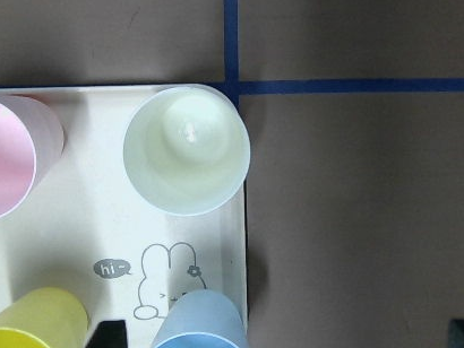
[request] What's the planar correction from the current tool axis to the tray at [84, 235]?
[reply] 5.5 in to the left; 1.6 in down
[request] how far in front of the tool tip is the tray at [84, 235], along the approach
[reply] 9.1 in
